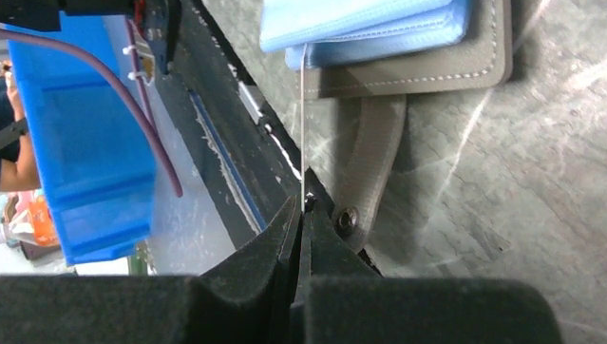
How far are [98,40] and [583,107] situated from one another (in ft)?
1.903

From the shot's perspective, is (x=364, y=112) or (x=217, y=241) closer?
(x=364, y=112)

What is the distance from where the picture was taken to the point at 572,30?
0.088m

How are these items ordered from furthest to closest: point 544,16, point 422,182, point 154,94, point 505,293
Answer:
point 154,94, point 422,182, point 544,16, point 505,293

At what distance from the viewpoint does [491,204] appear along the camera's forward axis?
4.60 inches

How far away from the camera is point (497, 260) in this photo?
0.120 m

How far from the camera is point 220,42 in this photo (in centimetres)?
25.9

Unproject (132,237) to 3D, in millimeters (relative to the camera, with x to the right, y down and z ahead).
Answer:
(-248, 94, 611)

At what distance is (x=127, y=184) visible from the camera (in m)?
0.480

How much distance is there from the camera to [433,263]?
0.467ft

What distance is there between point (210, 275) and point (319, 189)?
0.114 meters

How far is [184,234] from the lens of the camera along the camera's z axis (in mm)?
440

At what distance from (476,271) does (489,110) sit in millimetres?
51

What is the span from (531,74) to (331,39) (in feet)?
0.208

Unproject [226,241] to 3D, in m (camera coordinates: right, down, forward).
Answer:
(-0.058, 0.053, 0.320)

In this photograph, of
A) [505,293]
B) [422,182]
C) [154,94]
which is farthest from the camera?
[154,94]

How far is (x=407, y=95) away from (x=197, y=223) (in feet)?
0.954

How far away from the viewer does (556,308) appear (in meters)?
0.107

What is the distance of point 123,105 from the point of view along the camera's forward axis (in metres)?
0.510

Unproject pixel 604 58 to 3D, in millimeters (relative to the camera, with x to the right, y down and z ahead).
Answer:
(65, -24, 84)

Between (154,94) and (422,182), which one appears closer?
(422,182)

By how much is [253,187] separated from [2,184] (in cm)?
146.8

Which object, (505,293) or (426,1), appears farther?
(426,1)
